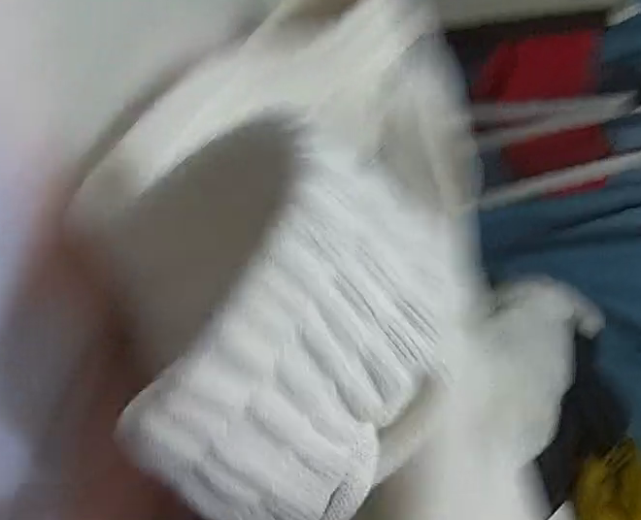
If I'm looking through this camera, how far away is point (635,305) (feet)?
The z-distance from the camera to point (635,305) is 5.1ft.
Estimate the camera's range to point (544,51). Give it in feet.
The camera sees point (544,51) at a depth of 4.6ft.
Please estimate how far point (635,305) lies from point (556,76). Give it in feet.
Measured in 3D, the distance from point (635,305) to point (556,76) is 1.8ft.
